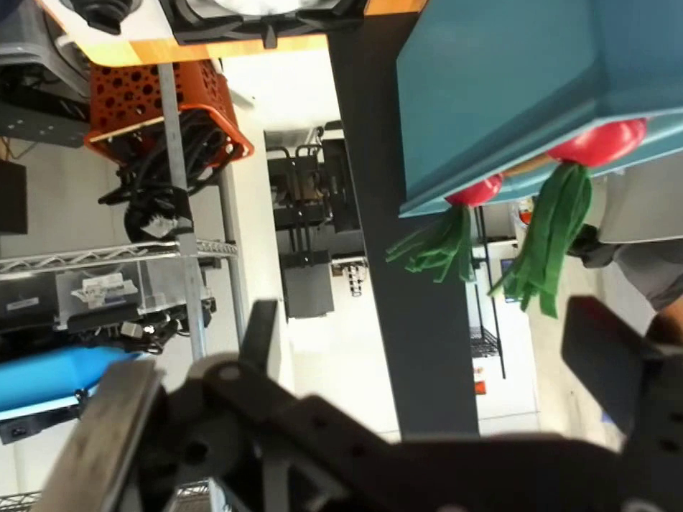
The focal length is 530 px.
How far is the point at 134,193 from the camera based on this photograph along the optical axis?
3.538ft

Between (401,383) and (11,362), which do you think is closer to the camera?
(401,383)

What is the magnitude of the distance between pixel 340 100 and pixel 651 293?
1355 mm

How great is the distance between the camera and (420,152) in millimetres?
371

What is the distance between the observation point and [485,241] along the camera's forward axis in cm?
428.2

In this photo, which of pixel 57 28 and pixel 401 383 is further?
pixel 57 28

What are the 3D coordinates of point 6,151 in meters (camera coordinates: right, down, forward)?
(-0.852, -0.267, 1.339)

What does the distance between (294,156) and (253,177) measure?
86.1 centimetres

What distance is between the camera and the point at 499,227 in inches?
167.68

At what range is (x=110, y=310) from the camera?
0.95m

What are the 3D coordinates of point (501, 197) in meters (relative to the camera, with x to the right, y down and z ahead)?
(0.134, -0.049, 0.442)

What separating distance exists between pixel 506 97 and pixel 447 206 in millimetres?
183

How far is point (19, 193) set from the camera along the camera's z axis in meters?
1.29

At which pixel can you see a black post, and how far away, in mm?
(414, 284), 431 mm

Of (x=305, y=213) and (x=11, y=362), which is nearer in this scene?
(x=11, y=362)

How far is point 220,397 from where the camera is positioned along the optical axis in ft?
0.34

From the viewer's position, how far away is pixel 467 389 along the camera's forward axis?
0.43m

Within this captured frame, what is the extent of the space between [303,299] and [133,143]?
190.2 centimetres
